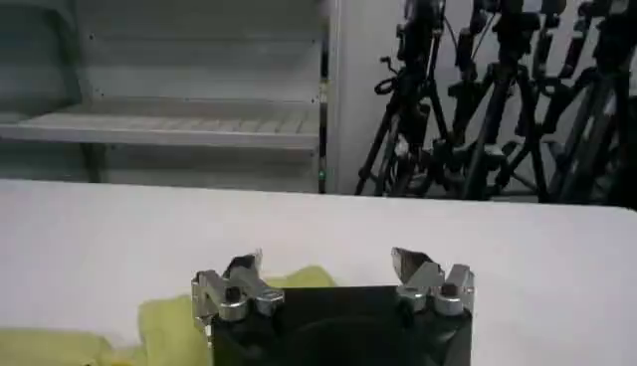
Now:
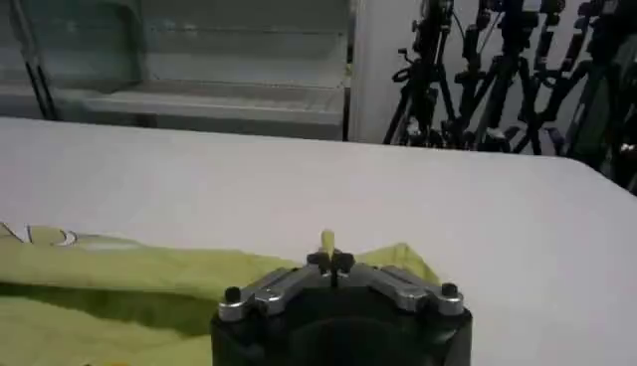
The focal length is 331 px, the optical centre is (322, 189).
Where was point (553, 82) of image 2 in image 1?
[552, 90]
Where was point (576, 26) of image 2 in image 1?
[576, 28]
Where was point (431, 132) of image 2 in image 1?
[423, 154]
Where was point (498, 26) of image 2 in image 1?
[493, 29]
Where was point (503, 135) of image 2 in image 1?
[500, 152]
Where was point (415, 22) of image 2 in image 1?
[399, 26]
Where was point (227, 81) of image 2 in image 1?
[185, 96]
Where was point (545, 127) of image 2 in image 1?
[545, 140]
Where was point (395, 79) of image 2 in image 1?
[378, 90]
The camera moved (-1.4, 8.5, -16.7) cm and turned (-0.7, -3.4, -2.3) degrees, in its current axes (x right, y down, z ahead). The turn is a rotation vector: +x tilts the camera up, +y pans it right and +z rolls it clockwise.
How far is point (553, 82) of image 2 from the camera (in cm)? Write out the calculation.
Same point in image 1: (552, 90)
Lens distortion: small
Without the rotation = (552, 90) rotated by (0.7, 3.4, 2.3) degrees = (587, 91)
Shift in x = 587 − 553 = 34 px
Pixels from centre = 587 − 322 = 265 px
Depth = (focal length × move right − pixels from centre × move ahead) ÷ shift = (331 × (-1.4) − 265 × (-16.7)) ÷ 34 = (-463.4 − (-4425.5)) ÷ 34 = 3962.1 ÷ 34 = 116.5 cm
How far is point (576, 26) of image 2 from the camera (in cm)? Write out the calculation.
Same point in image 1: (576, 28)
Lens distortion: small
Without the rotation = (576, 28) rotated by (0.7, 3.4, 2.3) degrees = (617, 26)
Shift in x = 617 − 576 = 41 px
Pixels from centre = 617 − 322 = 295 px
Depth = (focal length × move right − pixels from centre × move ahead) ÷ shift = (331 × (-1.4) − 295 × (-16.7)) ÷ 41 = (-463.4 − (-4926.5)) ÷ 41 = 4463.1 ÷ 41 = 108.9 cm
